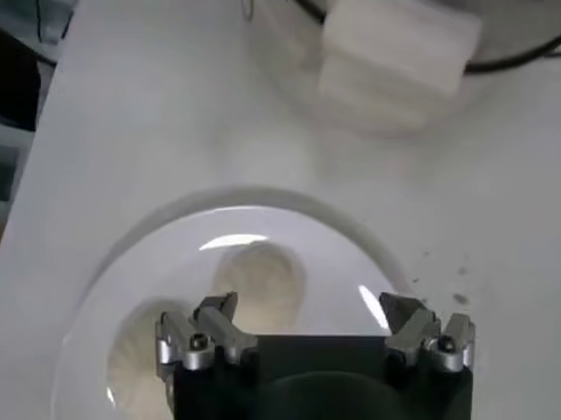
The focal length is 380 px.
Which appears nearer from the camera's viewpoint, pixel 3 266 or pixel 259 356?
pixel 259 356

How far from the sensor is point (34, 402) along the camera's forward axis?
32.9 cm

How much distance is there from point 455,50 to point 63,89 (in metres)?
0.36

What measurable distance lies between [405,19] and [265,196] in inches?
8.47

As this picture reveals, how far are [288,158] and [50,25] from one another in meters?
0.91

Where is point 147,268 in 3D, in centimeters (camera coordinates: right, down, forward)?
(-11.9, 5.3, 33.9)

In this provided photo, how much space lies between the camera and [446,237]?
383 mm

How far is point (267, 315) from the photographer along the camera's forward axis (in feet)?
1.16

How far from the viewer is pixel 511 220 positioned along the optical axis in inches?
15.45

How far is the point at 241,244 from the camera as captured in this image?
13.91 inches

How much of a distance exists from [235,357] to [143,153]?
0.28m

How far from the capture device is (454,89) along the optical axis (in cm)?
19.9

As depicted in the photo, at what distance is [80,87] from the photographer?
375 mm

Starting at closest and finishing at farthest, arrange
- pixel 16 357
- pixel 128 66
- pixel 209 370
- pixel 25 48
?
pixel 209 370 → pixel 16 357 → pixel 128 66 → pixel 25 48

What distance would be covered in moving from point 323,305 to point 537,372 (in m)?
0.23

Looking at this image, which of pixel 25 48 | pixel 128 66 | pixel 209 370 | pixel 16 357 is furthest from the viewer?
pixel 25 48

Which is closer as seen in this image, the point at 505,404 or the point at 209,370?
the point at 209,370

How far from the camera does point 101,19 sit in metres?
0.39

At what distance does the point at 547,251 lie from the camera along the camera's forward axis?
0.39 meters

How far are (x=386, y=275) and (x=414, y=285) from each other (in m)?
0.03

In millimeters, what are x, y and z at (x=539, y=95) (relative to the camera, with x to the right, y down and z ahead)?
(299, -133, 420)

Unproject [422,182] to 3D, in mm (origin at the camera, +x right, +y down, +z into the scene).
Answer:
(150, -30, 391)

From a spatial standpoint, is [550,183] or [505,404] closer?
[505,404]
